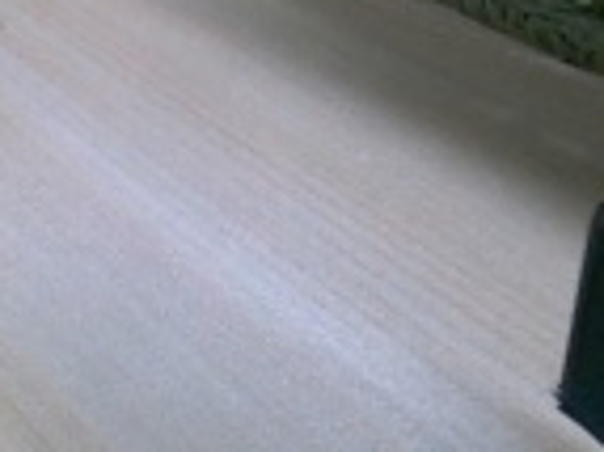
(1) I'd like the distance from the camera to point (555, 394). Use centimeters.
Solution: 13.2cm
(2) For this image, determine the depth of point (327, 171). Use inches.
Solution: 6.0in
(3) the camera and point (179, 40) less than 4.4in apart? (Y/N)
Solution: N
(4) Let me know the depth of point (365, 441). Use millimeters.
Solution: 131mm
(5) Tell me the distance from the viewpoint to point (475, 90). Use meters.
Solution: 0.157m
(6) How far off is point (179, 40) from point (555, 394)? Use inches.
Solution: 3.4in
